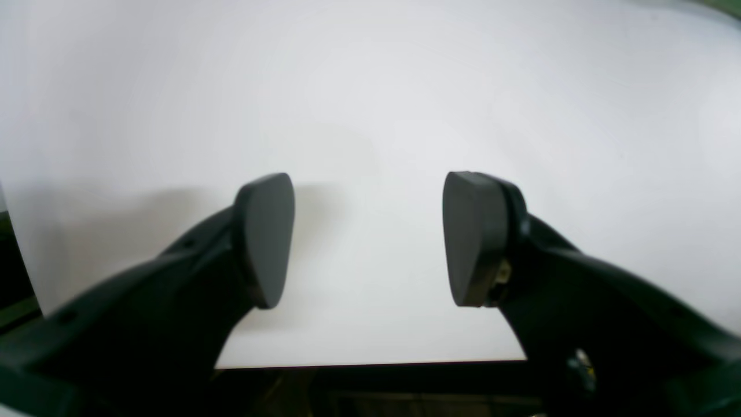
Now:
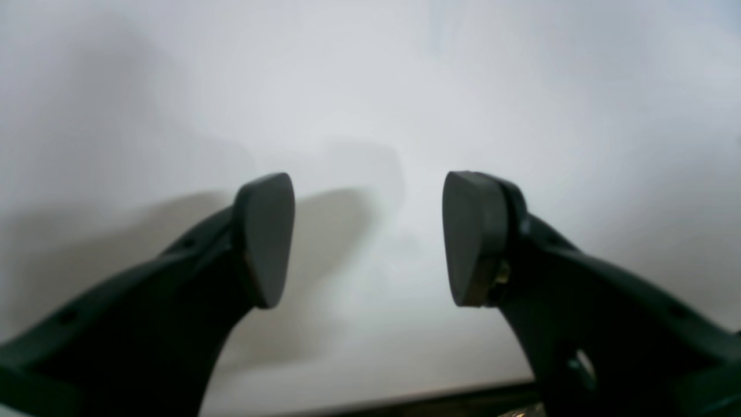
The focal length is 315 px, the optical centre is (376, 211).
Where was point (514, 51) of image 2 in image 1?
[662, 16]
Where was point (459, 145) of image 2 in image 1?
[586, 108]
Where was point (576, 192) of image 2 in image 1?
[703, 166]
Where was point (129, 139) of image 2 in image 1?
[246, 76]
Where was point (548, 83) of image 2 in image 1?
[693, 51]
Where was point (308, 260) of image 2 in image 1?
[406, 210]
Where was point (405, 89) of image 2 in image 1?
[539, 46]
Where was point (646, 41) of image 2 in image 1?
out of view
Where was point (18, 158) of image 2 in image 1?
[132, 86]
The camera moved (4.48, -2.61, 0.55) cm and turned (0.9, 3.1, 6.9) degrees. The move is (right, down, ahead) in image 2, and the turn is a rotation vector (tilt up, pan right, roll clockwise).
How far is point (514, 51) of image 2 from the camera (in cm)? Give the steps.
Same point in image 1: (662, 16)
Lens distortion: small
With the camera's turn undone = (662, 16) rotated by (-0.9, -3.1, -6.9) degrees = (606, 1)
Shift in x = 606 − 514 = 92 px
Pixels from centre = 606 − 376 = 230 px
Depth = (focal length × move right − pixels from centre × move ahead) / shift = (315 × 4.48 − 230 × 0.55) / 92 = (1411.2 − 126.5) / 92 = 1284.7 / 92 = 14.0 cm
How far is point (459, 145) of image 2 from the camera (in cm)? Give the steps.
Same point in image 1: (586, 108)
Lens distortion: small
With the camera's turn undone = (586, 108) rotated by (-0.9, -3.1, -6.9) degrees = (548, 94)
Shift in x = 548 − 459 = 89 px
Pixels from centre = 548 − 376 = 172 px
Depth = (focal length × move right − pixels from centre × move ahead) / shift = (315 × 4.48 − 172 × 0.55) / 89 = (1411.2 − 94.6) / 89 = 1316.6 / 89 = 14.8 cm
